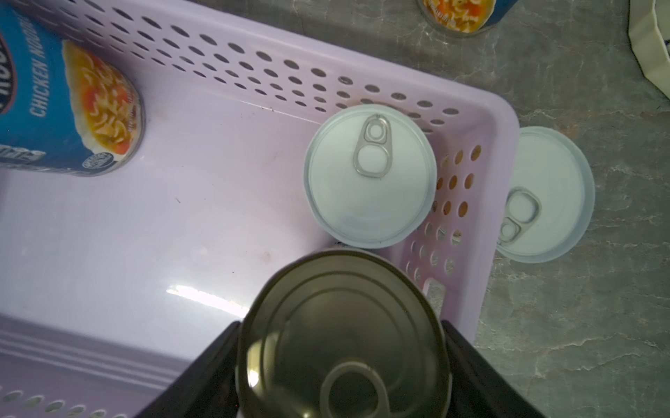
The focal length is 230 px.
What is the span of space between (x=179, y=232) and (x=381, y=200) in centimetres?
16.0

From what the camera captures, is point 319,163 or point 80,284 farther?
point 80,284

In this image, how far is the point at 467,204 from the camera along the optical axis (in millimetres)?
127

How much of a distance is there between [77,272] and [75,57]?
14.6 cm

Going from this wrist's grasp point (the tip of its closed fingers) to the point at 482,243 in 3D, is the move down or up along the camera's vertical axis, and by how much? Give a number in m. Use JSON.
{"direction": "up", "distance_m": 0.032}

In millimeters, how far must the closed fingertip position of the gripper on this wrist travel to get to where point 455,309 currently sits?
65

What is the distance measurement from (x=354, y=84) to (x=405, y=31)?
11.1 cm

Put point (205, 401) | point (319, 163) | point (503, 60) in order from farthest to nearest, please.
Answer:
point (503, 60) > point (319, 163) > point (205, 401)

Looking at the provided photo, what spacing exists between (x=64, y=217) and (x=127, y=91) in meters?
0.106

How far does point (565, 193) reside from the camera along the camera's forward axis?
140 mm

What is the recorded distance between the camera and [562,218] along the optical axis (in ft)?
0.462

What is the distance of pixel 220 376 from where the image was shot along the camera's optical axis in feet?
0.241

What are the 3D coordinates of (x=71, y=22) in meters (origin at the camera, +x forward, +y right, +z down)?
(0.150, -0.169, -0.108)

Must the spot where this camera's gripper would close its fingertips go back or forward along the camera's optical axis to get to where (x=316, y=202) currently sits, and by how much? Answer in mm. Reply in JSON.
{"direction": "forward", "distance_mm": 34}

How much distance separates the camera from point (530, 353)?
0.668 feet

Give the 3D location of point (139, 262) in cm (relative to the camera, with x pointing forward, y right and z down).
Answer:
(18.4, -15.4, 4.3)

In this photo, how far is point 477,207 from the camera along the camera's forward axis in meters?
0.119

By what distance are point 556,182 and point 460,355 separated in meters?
0.127

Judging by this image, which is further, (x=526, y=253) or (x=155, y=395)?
(x=155, y=395)

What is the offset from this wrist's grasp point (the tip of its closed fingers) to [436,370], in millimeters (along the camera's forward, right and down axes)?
(-13, 34, 4)

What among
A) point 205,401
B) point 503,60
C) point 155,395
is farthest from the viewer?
point 503,60

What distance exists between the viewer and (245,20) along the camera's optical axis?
0.112 metres

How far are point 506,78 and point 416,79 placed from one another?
0.143m

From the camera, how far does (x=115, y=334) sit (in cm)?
18.4

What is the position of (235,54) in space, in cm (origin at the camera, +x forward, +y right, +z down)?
(13.0, -5.6, -7.8)

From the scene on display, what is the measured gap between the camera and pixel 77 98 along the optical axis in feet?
0.431

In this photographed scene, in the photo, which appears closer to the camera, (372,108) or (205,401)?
(205,401)
